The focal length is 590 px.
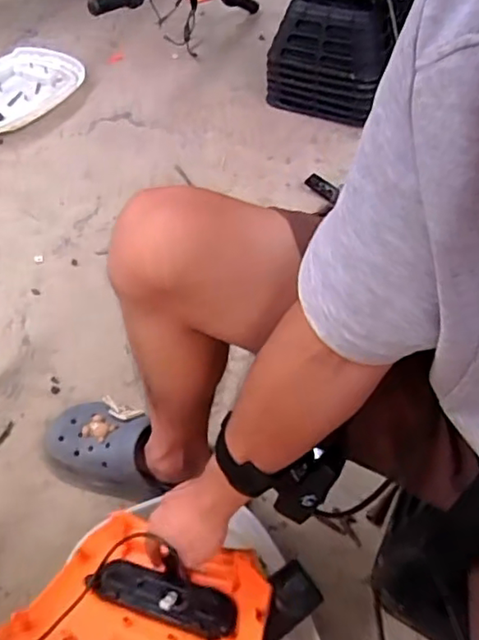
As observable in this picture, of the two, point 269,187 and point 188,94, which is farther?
point 188,94

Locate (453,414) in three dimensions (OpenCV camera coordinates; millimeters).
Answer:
(141, 60, 412)

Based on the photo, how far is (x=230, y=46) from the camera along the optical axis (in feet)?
5.058

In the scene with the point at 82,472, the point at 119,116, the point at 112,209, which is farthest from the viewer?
the point at 119,116

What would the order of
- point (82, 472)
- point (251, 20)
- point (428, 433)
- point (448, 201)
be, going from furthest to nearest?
point (251, 20) > point (82, 472) > point (428, 433) > point (448, 201)

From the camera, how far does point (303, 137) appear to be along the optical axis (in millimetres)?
1269

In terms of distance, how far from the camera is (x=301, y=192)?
114.7cm

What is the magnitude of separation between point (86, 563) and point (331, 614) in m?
0.287

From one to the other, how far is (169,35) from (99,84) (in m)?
0.295

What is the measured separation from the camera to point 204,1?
5.373 feet

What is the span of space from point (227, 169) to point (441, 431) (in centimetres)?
85.2

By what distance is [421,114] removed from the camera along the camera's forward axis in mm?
245

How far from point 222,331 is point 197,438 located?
240mm

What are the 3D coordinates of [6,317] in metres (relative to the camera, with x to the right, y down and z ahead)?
(-0.386, -0.006, 0.955)

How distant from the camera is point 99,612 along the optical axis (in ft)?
2.095

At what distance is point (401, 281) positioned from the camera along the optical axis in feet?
1.044

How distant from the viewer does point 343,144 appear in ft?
4.039

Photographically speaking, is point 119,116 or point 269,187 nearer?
point 269,187

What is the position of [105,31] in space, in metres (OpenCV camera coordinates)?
(-0.370, -0.798, 1.534)

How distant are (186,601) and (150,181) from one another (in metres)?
0.795

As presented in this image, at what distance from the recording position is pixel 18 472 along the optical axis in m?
0.798

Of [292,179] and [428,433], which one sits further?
[292,179]

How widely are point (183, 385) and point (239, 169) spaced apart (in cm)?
72.9
